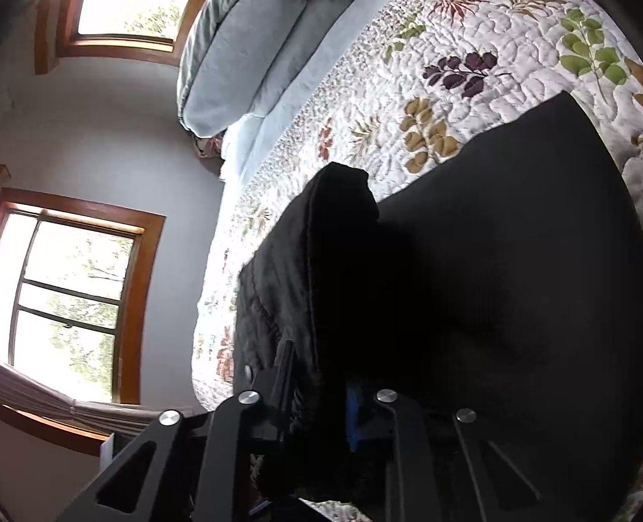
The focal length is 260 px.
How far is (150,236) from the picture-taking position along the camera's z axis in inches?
60.13

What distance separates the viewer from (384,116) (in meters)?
0.26

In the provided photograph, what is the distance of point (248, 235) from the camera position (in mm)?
686

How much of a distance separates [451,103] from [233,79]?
31.81 inches

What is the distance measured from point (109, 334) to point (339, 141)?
1.74 metres

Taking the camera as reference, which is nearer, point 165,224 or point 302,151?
point 302,151

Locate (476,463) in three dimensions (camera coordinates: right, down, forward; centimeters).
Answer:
(3.8, 4.8, 4.0)

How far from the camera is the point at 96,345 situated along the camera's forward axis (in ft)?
3.70

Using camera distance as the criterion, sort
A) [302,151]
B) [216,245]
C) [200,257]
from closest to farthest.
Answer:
1. [302,151]
2. [216,245]
3. [200,257]

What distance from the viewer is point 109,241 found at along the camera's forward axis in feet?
4.57

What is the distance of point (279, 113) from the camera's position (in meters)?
0.76

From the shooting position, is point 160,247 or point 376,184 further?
point 160,247

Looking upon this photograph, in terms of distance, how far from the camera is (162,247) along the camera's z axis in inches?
61.31

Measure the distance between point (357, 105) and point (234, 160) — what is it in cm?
87.4

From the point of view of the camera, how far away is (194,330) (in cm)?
151.5

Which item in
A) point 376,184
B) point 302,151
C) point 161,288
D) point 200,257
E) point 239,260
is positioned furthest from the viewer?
point 200,257

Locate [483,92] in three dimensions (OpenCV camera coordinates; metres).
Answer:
(0.127, -0.135, 0.143)

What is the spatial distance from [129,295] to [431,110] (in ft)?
5.80

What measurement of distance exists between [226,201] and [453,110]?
3.724 ft

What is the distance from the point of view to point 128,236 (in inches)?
58.81

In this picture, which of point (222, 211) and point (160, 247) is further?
point (160, 247)

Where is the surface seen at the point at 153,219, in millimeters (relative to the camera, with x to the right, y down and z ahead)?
(-1196, -317, 1575)

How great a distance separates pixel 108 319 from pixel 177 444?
71.65 inches
